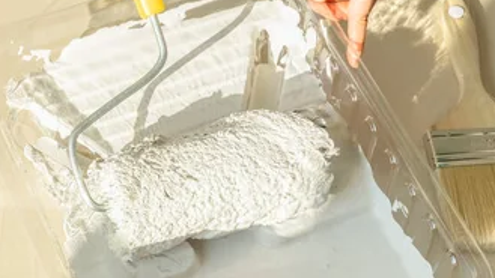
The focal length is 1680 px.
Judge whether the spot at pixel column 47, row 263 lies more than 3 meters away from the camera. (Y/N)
N

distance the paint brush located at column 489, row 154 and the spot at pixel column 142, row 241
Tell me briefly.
Somewhere around 0.33 meters.

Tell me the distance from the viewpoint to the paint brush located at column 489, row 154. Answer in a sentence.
The depth is 1.45 meters.

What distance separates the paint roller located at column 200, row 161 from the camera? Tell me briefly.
Depth: 1.35 meters.

